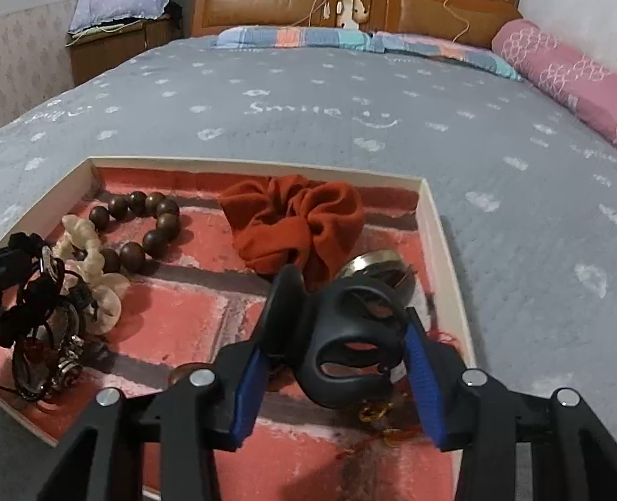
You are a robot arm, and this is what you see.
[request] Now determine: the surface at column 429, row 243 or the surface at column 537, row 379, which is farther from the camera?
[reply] the surface at column 429, row 243
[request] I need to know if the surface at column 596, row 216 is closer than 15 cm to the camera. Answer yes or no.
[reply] no
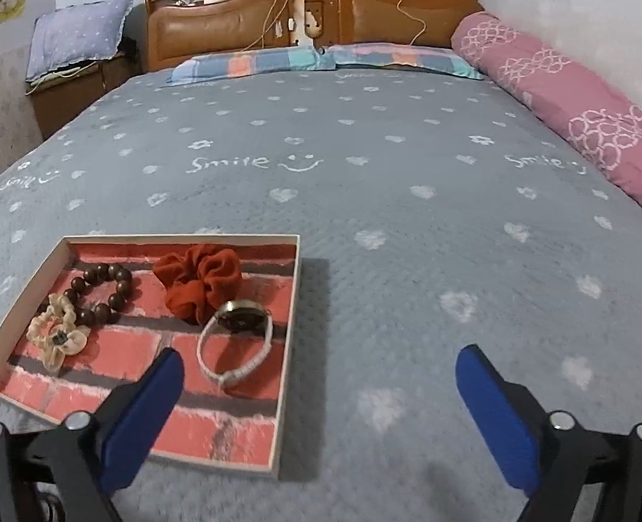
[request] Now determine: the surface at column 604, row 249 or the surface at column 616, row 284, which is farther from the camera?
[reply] the surface at column 604, row 249
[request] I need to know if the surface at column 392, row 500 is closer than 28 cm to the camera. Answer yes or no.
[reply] yes
